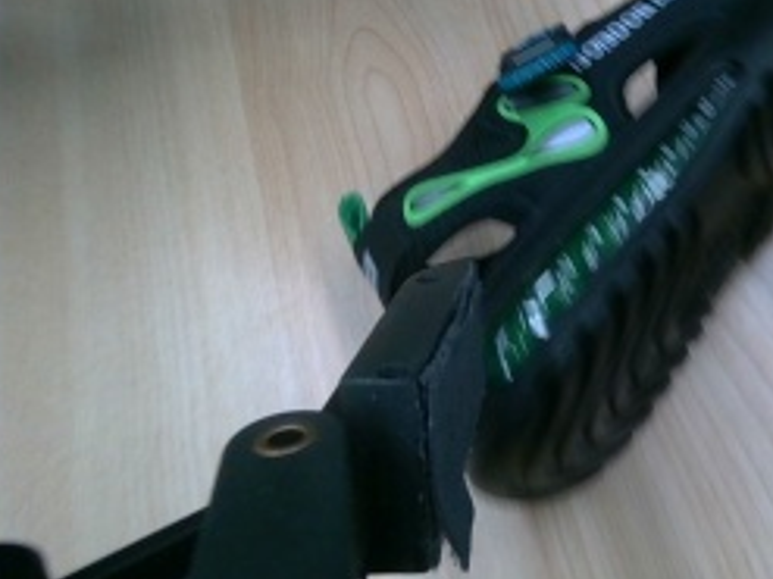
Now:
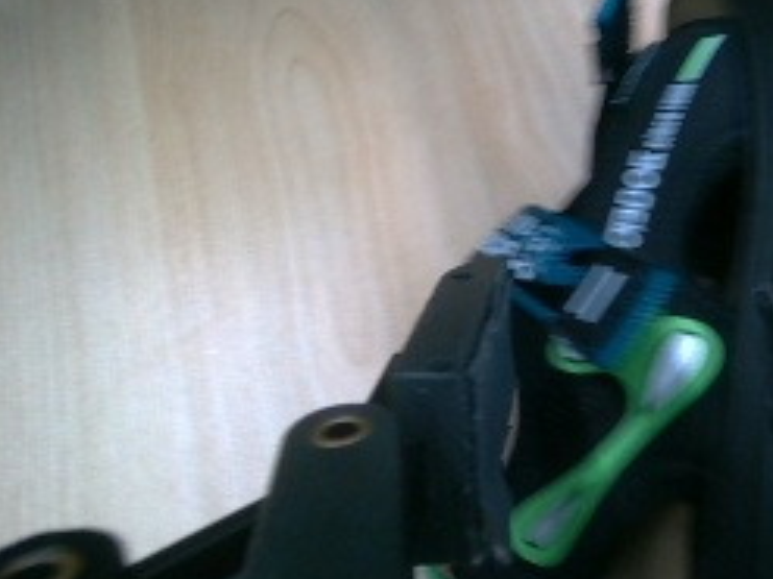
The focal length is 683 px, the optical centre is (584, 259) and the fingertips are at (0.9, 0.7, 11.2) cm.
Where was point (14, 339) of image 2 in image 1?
[150, 311]
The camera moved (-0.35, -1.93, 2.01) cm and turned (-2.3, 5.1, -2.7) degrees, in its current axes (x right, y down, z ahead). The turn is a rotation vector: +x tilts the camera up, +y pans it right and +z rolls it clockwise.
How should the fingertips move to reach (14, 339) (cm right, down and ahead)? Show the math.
Match in image 1: (150, 311)
Lens distortion: small
Corrected for the turn = (150, 311) rotated by (2.3, -5.1, 2.7) degrees = (59, 263)
Shift in y = 263 - 339 = -76 px
Pixels from centre = 263 - 259 = 4 px
Depth = (focal length * move down - pixels from centre * move ahead) / shift = (683 * (-1.93) - 4 * 2.01) / (-76) = (-1318.19 - 8.04) / (-76) = -1326.23 / (-76) = 17.5 cm
Right of the camera: about -14.8 cm
Down from the camera: about 2.1 cm
From the fingertips = (right, down, depth) - fingertips = (-14.8, 2.1, 17.5) - (0.9, 0.7, 11.2) = (-15.7, 1.4, 6.3) cm
Between the fingers? no
